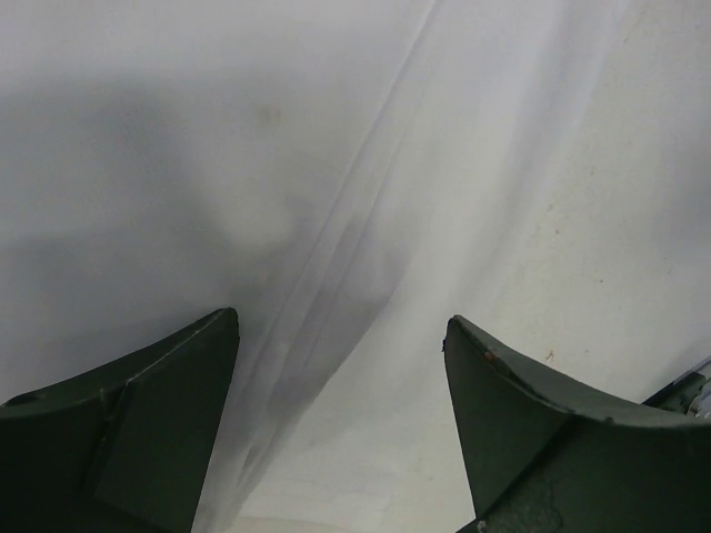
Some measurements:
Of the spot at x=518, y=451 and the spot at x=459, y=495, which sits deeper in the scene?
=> the spot at x=459, y=495
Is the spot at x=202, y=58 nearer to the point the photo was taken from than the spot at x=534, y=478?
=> no
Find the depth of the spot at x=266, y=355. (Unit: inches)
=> 6.4 inches
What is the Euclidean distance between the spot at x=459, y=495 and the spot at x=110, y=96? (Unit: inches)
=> 10.7 inches
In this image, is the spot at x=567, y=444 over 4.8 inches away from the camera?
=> no
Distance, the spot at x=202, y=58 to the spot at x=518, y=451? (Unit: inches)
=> 5.0 inches
